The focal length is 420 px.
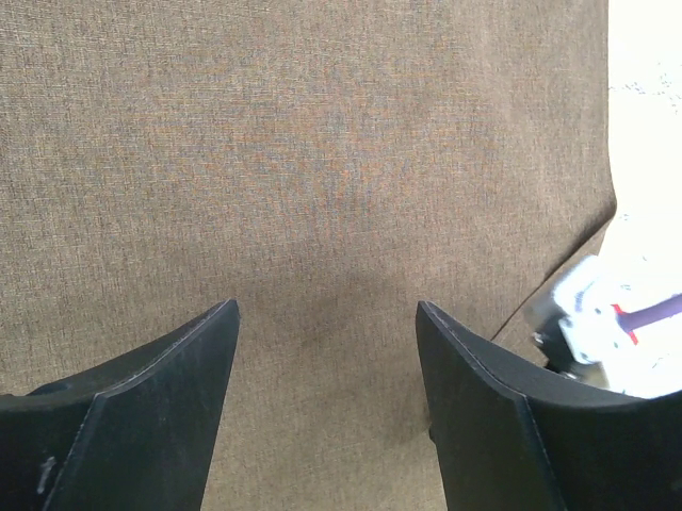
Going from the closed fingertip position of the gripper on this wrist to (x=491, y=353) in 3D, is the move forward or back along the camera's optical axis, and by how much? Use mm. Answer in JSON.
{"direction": "back", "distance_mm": 53}

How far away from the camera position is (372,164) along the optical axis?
0.923 feet

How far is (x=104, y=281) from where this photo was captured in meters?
0.218

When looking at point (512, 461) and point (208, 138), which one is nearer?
point (512, 461)

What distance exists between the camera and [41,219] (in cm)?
20.5

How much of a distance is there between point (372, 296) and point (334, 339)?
0.130ft

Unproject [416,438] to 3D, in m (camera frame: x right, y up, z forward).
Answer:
(0.055, -0.135, 0.317)

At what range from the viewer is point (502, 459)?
7.2cm

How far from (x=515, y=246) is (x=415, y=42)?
17.7cm

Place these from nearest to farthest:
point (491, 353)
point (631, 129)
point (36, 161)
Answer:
point (491, 353) → point (36, 161) → point (631, 129)

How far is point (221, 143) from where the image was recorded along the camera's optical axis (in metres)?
0.240

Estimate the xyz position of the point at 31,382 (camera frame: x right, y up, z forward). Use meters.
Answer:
(-0.158, -0.062, 0.208)

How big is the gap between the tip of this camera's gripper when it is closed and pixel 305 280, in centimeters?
11.9

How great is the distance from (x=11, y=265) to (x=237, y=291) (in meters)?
0.111

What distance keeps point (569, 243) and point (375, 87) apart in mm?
229

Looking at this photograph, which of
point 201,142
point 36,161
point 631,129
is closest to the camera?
point 36,161

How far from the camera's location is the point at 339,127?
0.268m

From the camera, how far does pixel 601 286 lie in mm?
182

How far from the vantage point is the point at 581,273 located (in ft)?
0.601

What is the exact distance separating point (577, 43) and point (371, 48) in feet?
0.678

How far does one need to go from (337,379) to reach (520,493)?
22.2 cm

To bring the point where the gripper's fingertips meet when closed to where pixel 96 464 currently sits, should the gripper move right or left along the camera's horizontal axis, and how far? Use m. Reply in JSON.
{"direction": "left", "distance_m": 0.033}

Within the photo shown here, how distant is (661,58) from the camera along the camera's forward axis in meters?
0.410

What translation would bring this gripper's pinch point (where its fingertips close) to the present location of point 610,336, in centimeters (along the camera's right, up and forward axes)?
(11.7, -1.3, 2.3)

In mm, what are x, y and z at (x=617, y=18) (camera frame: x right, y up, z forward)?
(250, 221, 377)

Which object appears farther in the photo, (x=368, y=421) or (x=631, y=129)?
(x=631, y=129)
